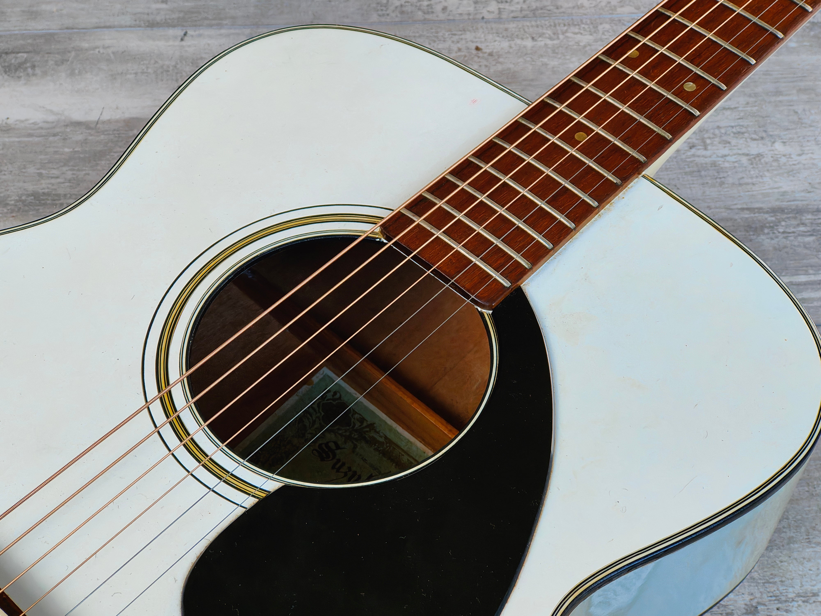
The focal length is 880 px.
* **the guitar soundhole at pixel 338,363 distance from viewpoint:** 293 mm
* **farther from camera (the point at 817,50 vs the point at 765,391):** the point at 817,50
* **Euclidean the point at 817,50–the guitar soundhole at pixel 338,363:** 234 mm
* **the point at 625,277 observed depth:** 232 mm
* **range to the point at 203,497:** 212 mm
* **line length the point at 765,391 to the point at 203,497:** 140 mm
